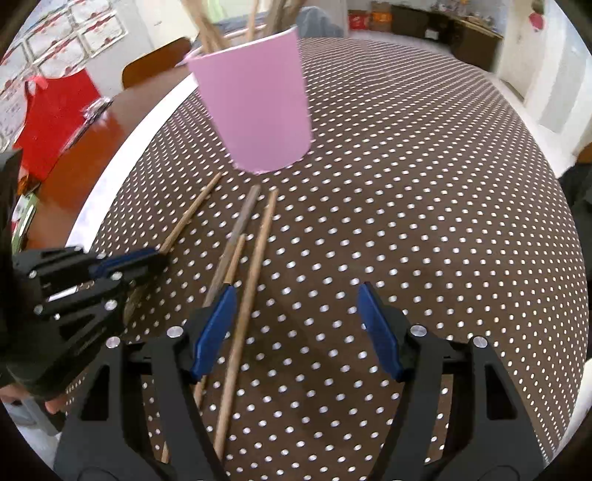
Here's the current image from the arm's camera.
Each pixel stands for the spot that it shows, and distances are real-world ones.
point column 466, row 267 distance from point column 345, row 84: 283 mm
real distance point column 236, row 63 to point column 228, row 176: 113 mm
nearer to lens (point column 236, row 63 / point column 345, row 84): point column 236, row 63
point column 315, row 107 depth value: 252 mm
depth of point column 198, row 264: 172 mm
